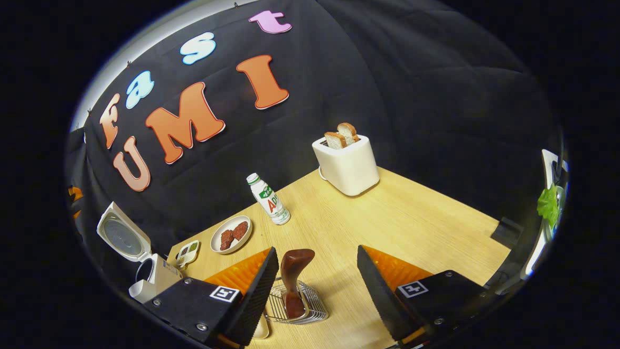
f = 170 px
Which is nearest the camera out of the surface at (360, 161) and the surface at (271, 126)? surface at (360, 161)
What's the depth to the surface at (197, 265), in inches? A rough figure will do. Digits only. 18
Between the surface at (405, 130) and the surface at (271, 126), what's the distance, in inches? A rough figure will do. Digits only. 26
